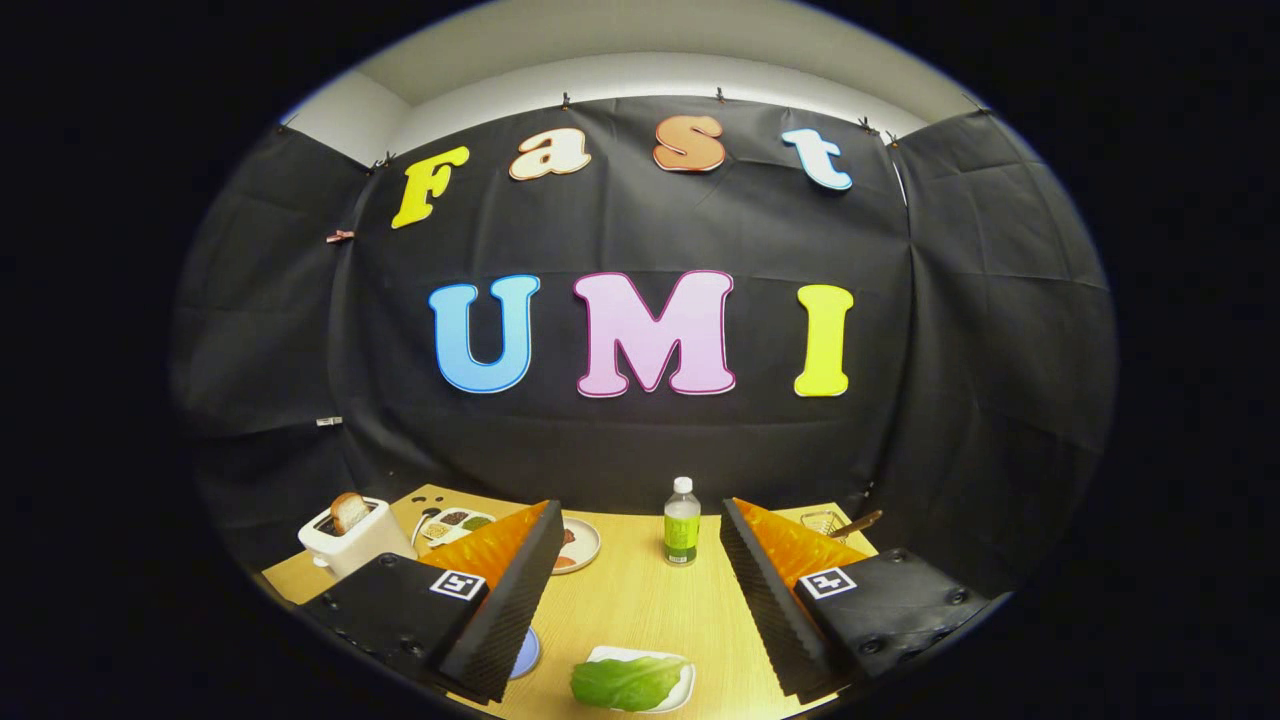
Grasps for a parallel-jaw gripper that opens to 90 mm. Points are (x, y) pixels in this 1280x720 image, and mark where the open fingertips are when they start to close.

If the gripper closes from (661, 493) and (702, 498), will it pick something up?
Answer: Yes

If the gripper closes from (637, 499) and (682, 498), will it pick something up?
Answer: No

